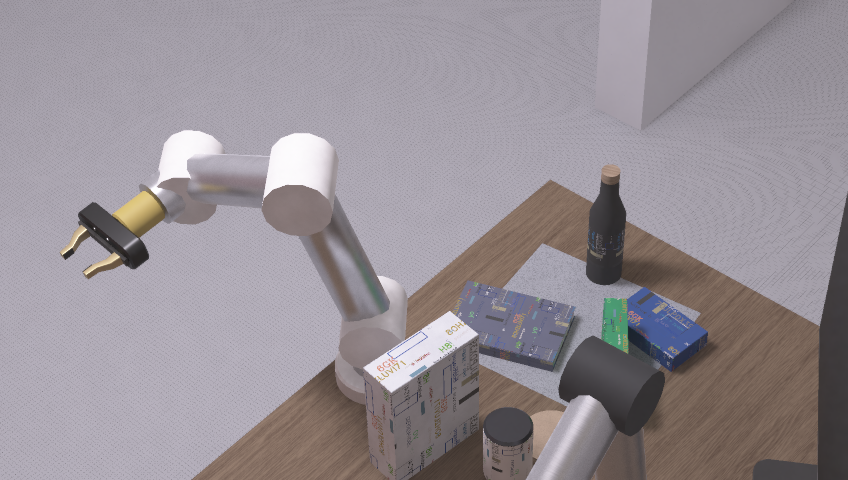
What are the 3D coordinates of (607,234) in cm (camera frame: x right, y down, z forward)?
(29.8, -0.9, 270.8)

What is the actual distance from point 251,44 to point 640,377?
2614 mm

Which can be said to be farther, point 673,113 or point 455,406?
point 673,113

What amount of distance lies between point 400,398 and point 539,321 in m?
0.41

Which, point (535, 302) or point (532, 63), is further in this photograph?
point (532, 63)

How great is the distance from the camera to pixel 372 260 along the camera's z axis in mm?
3777

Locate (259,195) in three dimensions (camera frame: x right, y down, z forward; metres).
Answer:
(-0.236, -0.064, 2.396)

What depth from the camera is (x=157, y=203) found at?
2.54 metres

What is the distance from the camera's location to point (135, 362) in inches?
140.68

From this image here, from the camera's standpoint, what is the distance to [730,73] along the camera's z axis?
422.5cm

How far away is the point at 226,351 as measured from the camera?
358.9cm

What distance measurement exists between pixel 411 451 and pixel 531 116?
1.79 m

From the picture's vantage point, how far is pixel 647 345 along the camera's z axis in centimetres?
266.3

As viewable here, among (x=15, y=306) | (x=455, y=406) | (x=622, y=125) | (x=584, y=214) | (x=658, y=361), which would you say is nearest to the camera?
(x=455, y=406)

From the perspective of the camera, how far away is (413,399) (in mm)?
2398

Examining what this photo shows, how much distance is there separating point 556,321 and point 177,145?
669mm

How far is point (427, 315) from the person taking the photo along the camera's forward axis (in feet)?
9.03

